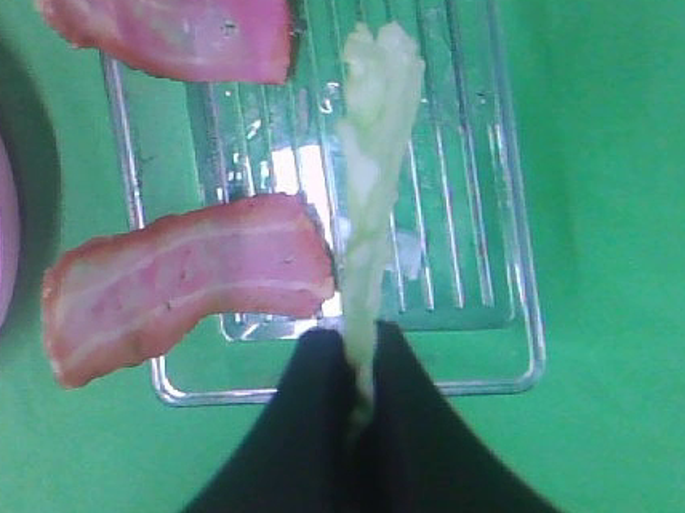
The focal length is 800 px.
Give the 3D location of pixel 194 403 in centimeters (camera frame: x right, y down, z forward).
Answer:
(-5.1, 5.1, 28.4)

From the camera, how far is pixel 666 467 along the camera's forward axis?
0.997ft

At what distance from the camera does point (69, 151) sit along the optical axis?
33.1 centimetres

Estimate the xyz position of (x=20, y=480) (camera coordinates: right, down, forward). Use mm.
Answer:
(-142, 98, 367)

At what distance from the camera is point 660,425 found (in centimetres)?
30.1

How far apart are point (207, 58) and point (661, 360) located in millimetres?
202

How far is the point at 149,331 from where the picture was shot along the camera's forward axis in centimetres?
27.6

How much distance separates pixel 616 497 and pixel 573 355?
0.181ft

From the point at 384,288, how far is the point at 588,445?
0.094 metres

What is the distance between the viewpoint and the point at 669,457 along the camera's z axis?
0.303m

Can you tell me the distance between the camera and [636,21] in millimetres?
275

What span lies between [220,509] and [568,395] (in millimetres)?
251

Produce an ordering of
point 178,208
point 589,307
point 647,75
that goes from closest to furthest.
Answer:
point 647,75 < point 589,307 < point 178,208

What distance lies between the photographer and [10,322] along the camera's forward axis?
1.157 ft

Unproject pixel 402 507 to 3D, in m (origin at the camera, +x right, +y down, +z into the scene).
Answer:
(0.005, 0.023, 0.076)

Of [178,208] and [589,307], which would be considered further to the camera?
[178,208]

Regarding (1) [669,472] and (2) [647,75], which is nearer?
(2) [647,75]

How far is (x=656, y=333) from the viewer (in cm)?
29.5

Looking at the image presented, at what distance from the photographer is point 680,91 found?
0.908 feet

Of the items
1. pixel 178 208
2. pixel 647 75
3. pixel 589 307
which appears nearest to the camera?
pixel 647 75

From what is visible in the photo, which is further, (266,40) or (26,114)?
(26,114)

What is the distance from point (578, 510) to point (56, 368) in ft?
0.649
